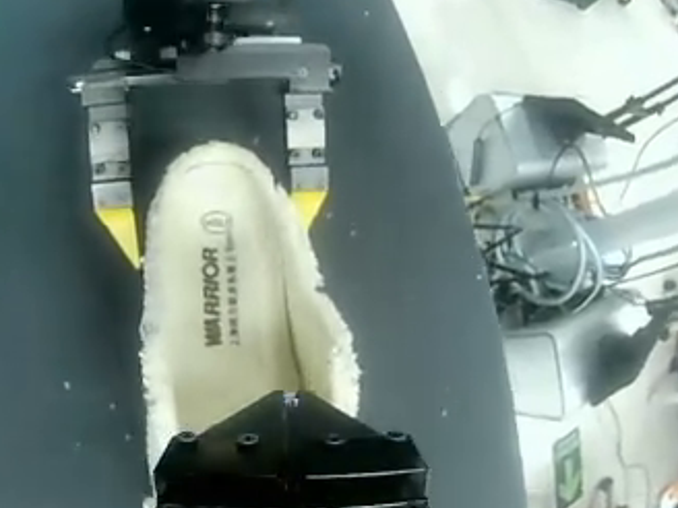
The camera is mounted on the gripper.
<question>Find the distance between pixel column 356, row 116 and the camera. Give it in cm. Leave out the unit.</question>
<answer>36.5</answer>
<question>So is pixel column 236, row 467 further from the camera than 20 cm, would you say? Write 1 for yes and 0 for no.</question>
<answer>0</answer>
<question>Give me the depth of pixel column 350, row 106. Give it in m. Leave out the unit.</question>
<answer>0.367</answer>
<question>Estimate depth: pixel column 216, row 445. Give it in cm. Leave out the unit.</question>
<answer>8.7</answer>
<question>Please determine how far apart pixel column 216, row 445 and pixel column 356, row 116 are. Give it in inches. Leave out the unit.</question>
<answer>12.8</answer>
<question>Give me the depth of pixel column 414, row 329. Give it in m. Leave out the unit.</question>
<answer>0.314</answer>
